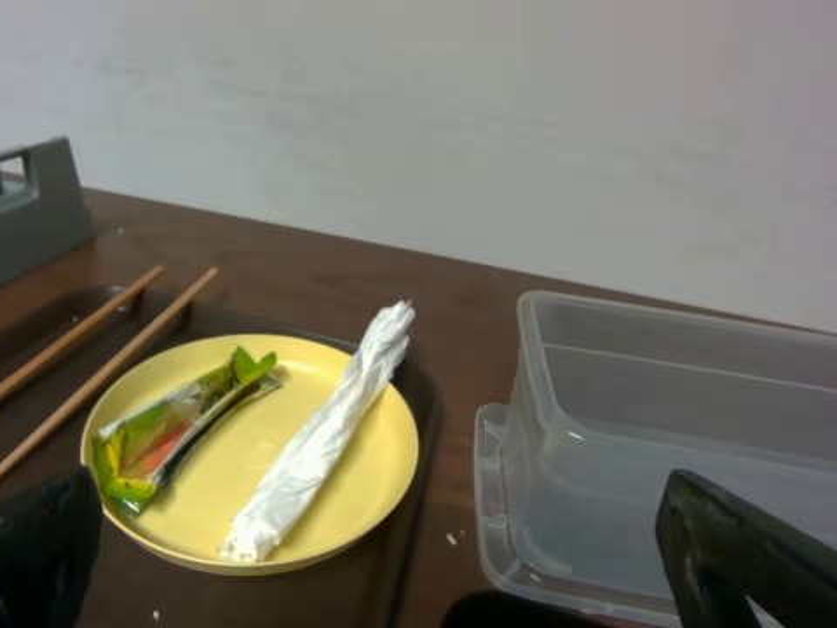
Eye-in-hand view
Centering the claw on the yellow plate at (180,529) means moving it 4 inches to the left and 6 inches down.
Along the gripper's pointing direction, the yellow plate lies ahead of the fingertips by 5 inches.
